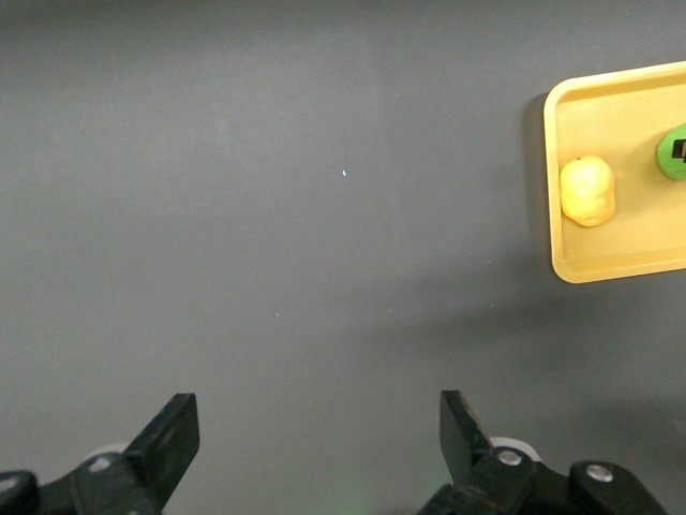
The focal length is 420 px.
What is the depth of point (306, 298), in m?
0.59
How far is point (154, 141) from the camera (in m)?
0.55
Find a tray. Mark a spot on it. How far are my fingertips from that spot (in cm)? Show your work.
Where the fingertips would meet: at (320, 419), depth ~ 16.4 cm
Tray: at (613, 117), depth ~ 54.1 cm
Ahead = object depth - fingertip depth = 54.1 - 16.4 = 37.7 cm
Right of the fingertips ~ 36.2 cm
Down from the fingertips ~ -25.2 cm
Total distance = sqrt(ahead**2 + right**2 + down**2) = sqrt(37.7**2 + 36.2**2 + (-25.2)**2) = 58.0 cm
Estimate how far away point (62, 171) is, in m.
0.56
